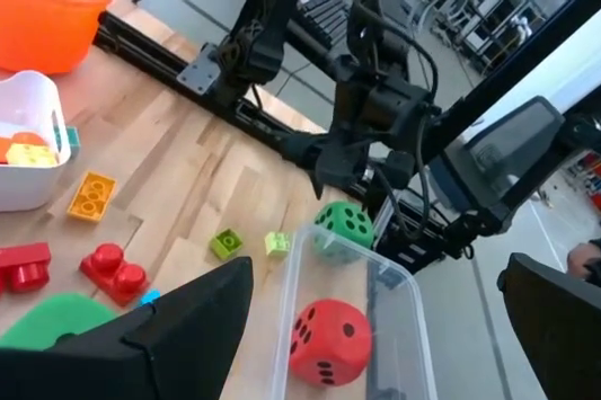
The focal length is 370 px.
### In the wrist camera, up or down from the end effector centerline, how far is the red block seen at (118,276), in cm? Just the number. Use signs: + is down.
13.9

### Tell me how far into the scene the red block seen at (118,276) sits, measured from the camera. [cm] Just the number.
37.0

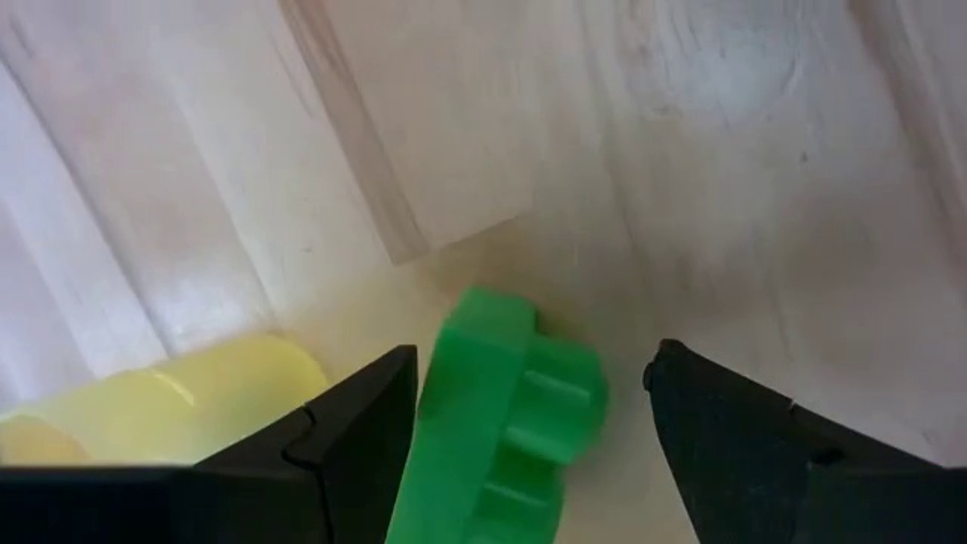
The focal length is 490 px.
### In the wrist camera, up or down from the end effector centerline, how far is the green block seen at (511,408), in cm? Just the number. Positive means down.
0.4

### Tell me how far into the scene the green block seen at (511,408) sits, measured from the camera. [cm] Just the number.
10.0

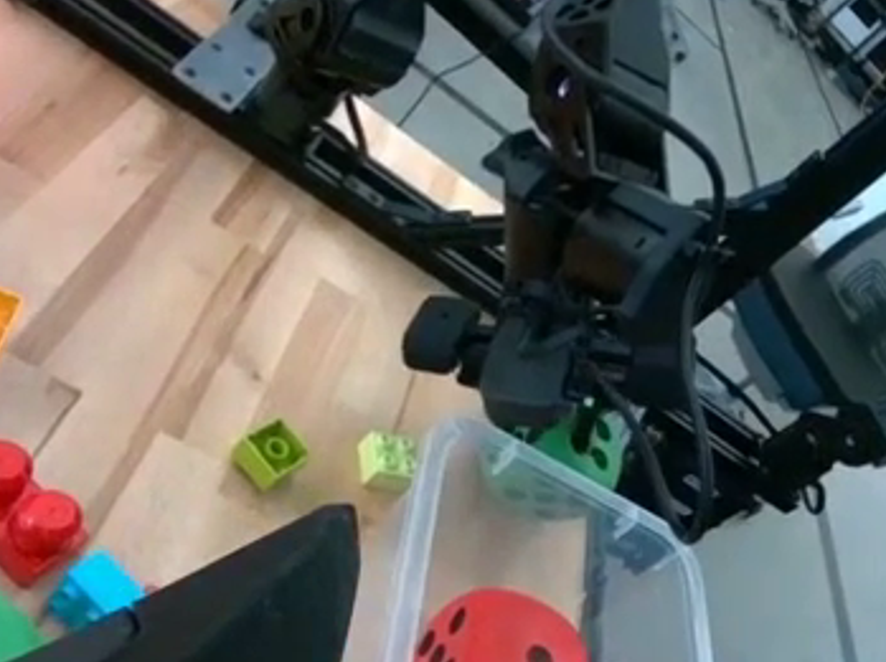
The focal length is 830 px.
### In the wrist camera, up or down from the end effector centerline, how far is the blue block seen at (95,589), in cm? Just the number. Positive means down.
15.4

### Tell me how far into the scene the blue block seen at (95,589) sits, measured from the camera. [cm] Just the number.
36.8

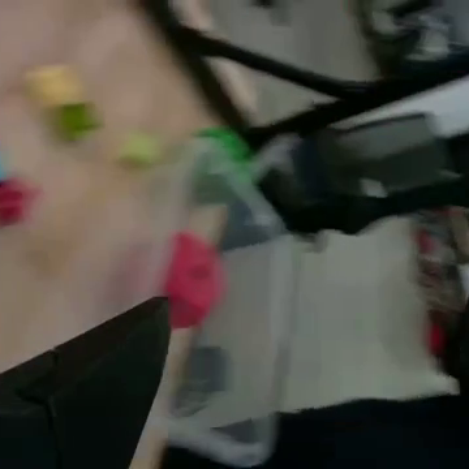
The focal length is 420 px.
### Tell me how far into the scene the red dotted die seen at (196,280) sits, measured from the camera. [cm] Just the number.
44.0

